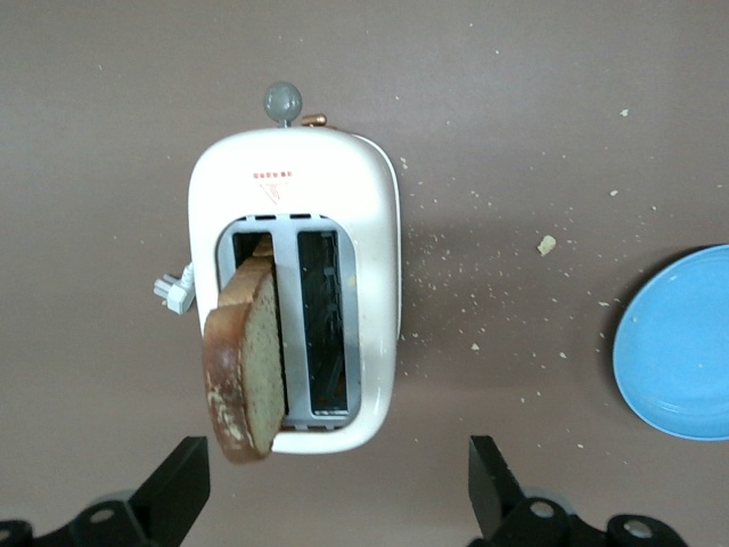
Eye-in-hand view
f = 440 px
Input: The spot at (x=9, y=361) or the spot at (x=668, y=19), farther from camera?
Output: The spot at (x=9, y=361).
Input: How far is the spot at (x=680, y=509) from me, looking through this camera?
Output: 48 centimetres.
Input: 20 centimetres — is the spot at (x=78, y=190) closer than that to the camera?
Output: No.
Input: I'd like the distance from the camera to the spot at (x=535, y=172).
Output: I'd estimate 40 centimetres.
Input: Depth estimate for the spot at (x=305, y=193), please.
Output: Somewhere near 26 centimetres.
